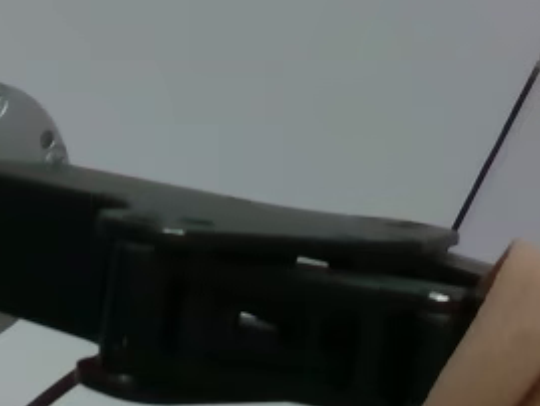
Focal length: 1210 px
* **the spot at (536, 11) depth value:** 0.76 metres
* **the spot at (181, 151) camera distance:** 0.77 metres
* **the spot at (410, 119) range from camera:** 0.78 metres
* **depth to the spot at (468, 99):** 0.78 metres
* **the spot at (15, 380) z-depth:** 0.59 metres
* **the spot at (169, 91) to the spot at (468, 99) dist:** 0.19 metres
